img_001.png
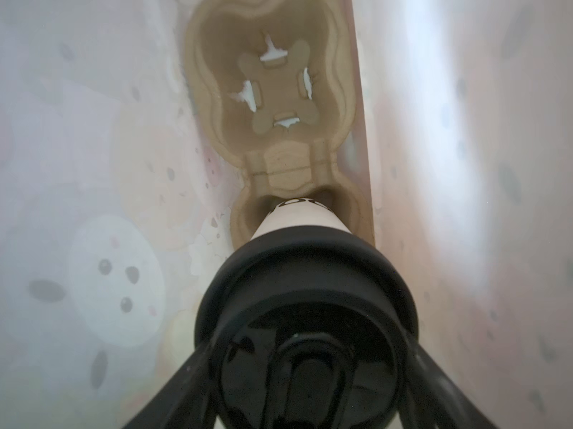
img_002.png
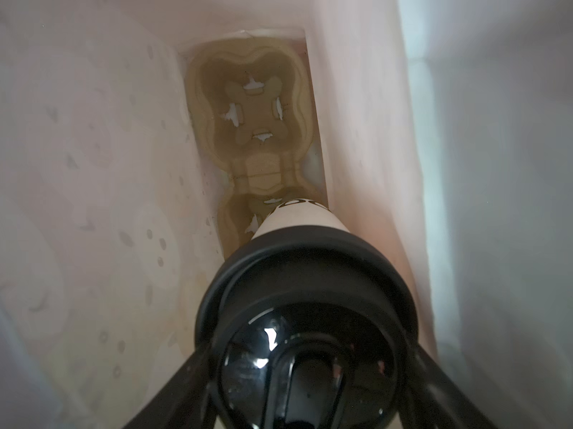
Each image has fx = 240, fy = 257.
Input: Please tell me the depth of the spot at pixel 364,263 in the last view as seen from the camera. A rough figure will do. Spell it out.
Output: Eight centimetres.
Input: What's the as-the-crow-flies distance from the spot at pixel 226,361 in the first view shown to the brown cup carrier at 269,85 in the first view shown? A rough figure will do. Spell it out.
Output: Fifteen centimetres.
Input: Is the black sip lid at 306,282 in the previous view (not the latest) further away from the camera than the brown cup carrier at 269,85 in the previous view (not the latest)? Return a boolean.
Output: False
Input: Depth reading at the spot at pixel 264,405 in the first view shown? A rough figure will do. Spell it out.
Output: Eight centimetres.
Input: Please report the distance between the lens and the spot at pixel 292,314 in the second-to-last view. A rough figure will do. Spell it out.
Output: Seven centimetres.
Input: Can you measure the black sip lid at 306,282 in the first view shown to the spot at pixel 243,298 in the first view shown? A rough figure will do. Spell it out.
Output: Two centimetres.
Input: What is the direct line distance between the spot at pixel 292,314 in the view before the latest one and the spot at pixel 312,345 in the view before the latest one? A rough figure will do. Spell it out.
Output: One centimetre.
